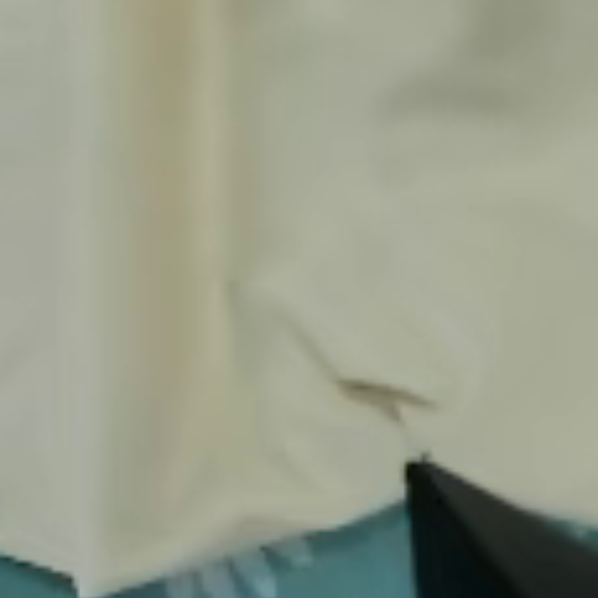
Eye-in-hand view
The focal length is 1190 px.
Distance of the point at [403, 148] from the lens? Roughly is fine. 0.29 meters.
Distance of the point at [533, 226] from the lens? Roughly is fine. 0.27 meters.
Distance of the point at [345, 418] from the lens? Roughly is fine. 0.31 meters.
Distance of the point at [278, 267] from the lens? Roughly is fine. 0.31 meters.
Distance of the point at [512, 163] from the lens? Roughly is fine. 0.27 meters.
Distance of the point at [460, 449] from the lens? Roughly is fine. 0.29 meters.
